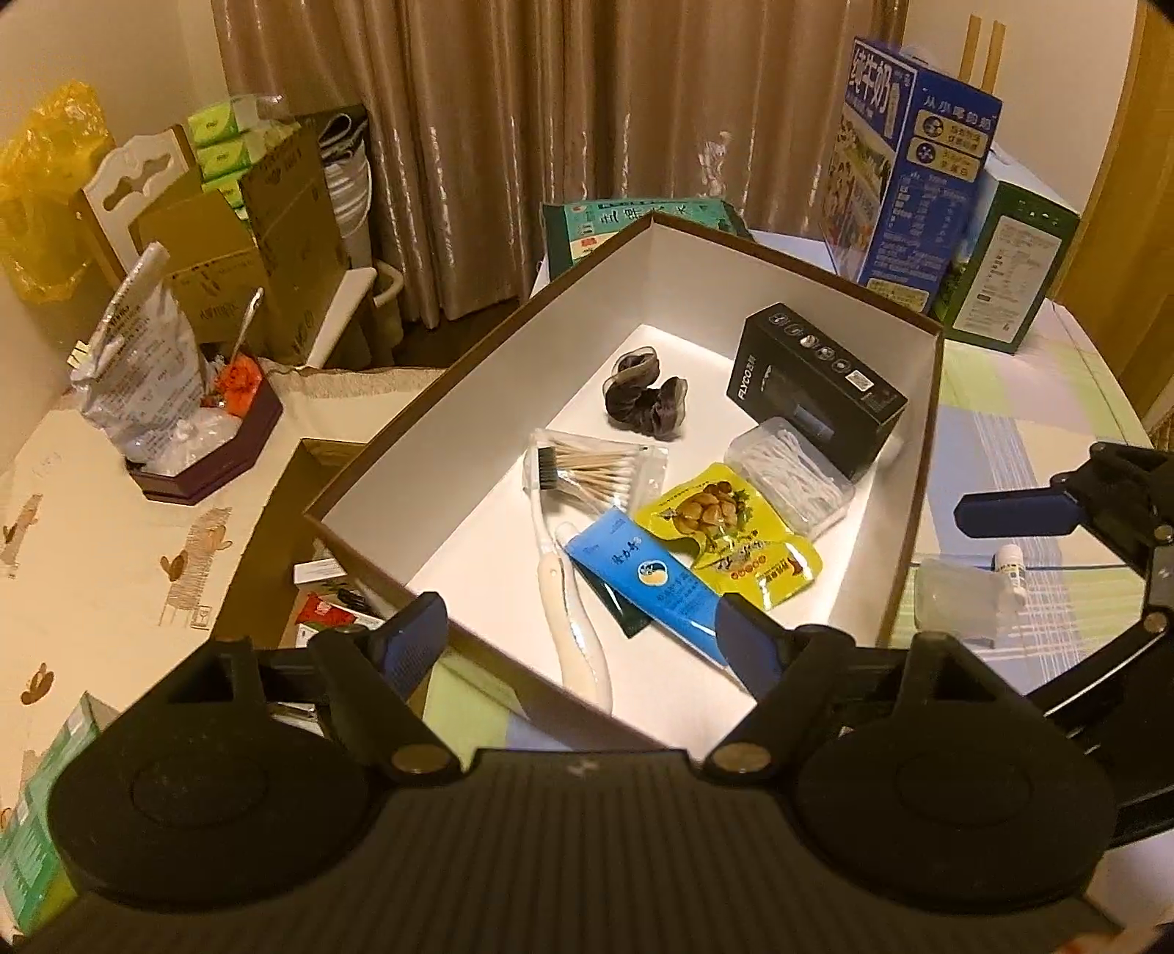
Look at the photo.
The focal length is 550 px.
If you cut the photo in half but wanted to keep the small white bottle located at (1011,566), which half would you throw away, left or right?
left

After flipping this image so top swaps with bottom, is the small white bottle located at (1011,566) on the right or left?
right

